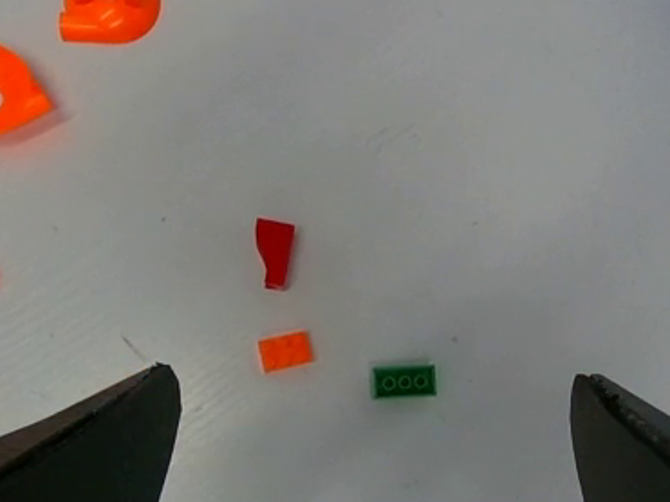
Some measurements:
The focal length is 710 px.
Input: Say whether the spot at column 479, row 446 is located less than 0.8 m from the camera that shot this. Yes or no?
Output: yes
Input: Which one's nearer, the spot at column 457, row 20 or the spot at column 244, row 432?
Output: the spot at column 244, row 432
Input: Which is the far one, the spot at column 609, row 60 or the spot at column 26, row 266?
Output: the spot at column 609, row 60
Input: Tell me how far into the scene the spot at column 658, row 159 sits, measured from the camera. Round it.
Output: 0.40 m
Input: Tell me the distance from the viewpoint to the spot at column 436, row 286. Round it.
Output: 0.37 m
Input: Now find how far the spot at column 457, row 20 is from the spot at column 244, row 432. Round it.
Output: 0.25 m
